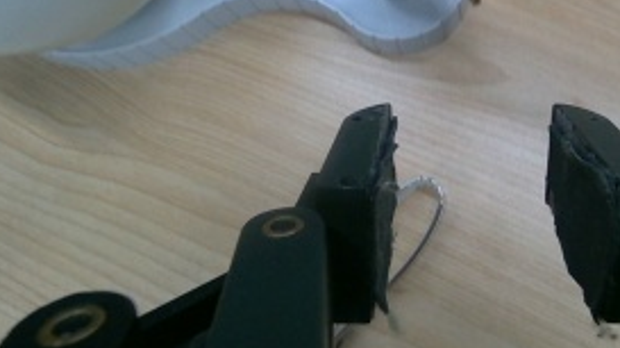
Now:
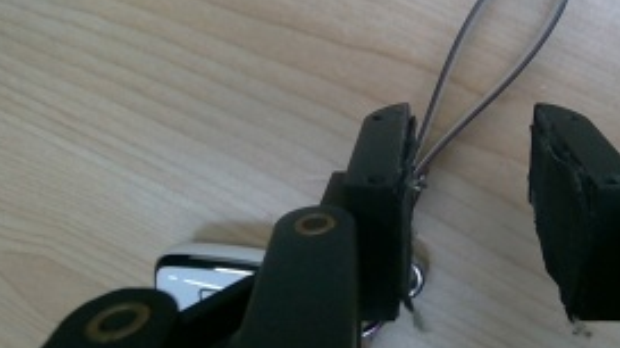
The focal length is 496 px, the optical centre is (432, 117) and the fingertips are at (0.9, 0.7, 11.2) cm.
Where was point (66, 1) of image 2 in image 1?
[68, 202]
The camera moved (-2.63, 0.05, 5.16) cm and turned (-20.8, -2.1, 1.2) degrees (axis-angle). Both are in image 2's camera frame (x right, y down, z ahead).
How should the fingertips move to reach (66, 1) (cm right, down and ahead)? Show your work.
Same point in image 1: (68, 202)
Lens distortion: small
Without the rotation = (68, 202) rotated by (20.8, 2.1, -1.2) degrees = (95, 27)
Parallax in x = 95 − 66 = 29 px
Pixels from centre = 95 − 432 = -337 px
Depth = (focal length × move right − pixels from centre × move ahead) ÷ parallax = (496 × (-2.63) − (-337) × 5.16) ÷ 29 = (-1304.48 − (-1738.92)) ÷ 29 = 434.44 ÷ 29 = 15.0 cm
Right of the camera = (x − centre x) × depth ÷ focal length = (66 − 432) × 15.0 ÷ 496 = -11.1 cm
Down from the camera = (y − centre y) × depth ÷ focal length = (1 − 117) × 15.0 ÷ 496 = -3.5 cm
Offset = (right, down, depth) − fingertips = (-11.1, -3.5, 15.0) − (0.9, 0.7, 11.2) = (-12.0, -4.2, 3.8) cm
Would closing now pinch that exact spot? no
